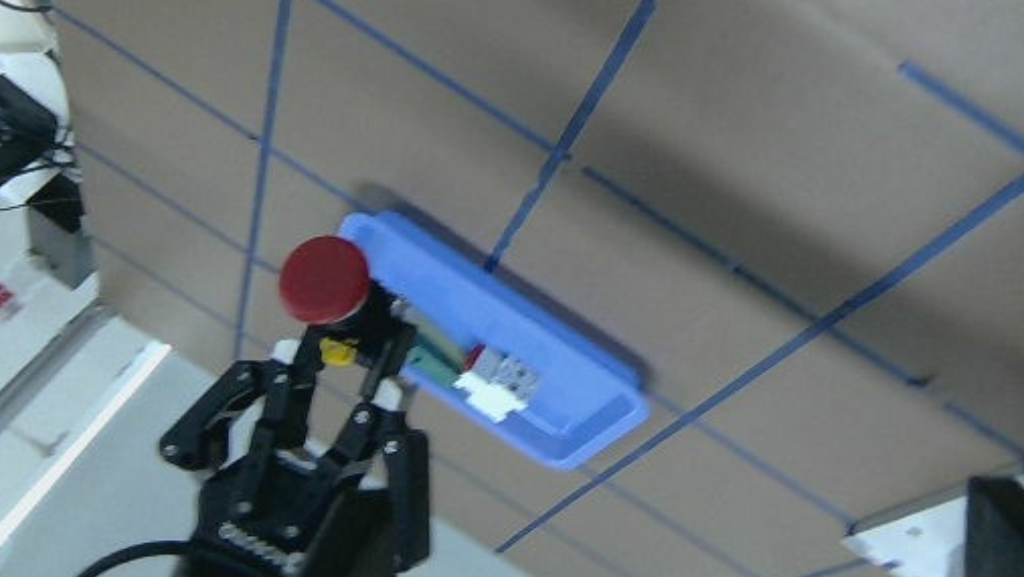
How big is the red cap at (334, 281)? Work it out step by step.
Real size ~ 4.7 cm
Edge pixels: (280, 281), (369, 281)
Apparent size = 369 - 280 = 89 px
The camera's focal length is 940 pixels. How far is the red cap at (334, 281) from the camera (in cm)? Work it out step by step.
Depth = focal length * real size / apparent size = 940 * 4.7 / 89 = 49.6 cm
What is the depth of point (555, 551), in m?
1.31
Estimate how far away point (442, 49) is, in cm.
68.0
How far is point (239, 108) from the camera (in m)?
0.86
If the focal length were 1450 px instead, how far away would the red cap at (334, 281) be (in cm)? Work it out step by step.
Depth = focal length * real size / apparent size = 1450 * 4.7 / 89 = 76.6 cm
